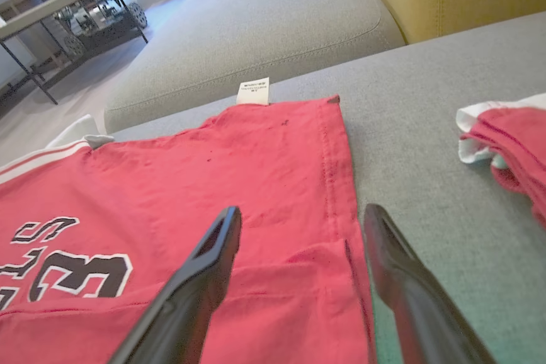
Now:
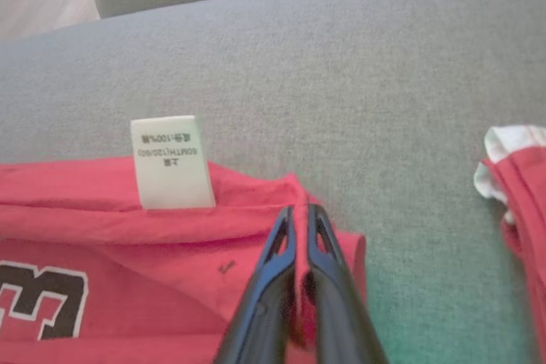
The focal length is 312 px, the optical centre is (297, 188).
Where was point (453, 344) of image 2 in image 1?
[490, 281]
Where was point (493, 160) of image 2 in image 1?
[466, 130]
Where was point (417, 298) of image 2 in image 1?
[444, 252]
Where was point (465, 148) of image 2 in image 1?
[445, 141]
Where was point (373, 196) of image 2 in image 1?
[380, 187]
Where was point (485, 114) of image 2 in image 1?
[452, 117]
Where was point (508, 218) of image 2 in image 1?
[495, 162]
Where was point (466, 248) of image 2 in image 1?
[472, 205]
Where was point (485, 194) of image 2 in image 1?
[472, 160]
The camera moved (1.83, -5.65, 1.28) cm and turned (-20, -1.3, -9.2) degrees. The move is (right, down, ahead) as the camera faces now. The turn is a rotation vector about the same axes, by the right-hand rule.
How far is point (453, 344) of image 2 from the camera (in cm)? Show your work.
Match in image 1: (490, 281)
Lens distortion: small
Corrected for the turn = (490, 281) rotated by (20, 1.3, 9.2) degrees = (481, 199)
Parallax in y = 199 - 344 = -145 px
Pixels from centre = 199 - 188 = 11 px
Depth = (focal length * move down - pixels from centre * move ahead) / parallax = (312 * (-5.65) - 11 * 1.28) / (-145) = (-1762.8 - 14.08) / (-145) = -1776.88 / (-145) = 12.3 cm
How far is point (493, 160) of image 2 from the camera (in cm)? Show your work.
Match in image 1: (466, 130)
Lens distortion: small
Corrected for the turn = (466, 130) rotated by (20, 1.3, 9.2) degrees = (515, 37)
Parallax in y = 37 - 160 = -123 px
Pixels from centre = 37 - 188 = -151 px
Depth = (focal length * move down - pixels from centre * move ahead) / parallax = (312 * (-5.65) - (-151) * 1.28) / (-123) = (-1762.8 - (-193.28)) / (-123) = -1569.52 / (-123) = 12.8 cm
